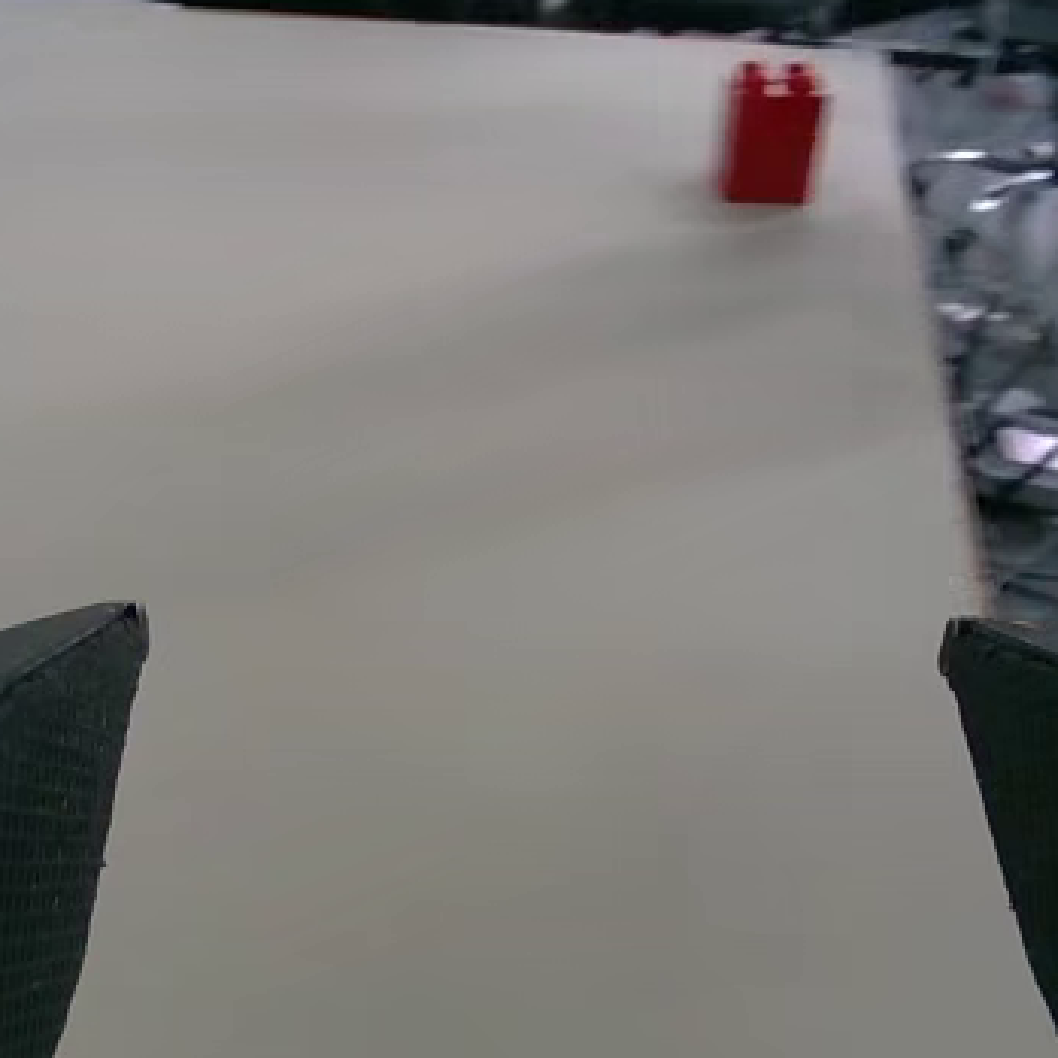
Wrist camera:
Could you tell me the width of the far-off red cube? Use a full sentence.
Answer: To grasp the far-off red cube, the gripper must open about 3.6 cm.
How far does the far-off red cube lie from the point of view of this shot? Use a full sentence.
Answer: The estimated depth of the far-off red cube from the camera is 43.2 cm.
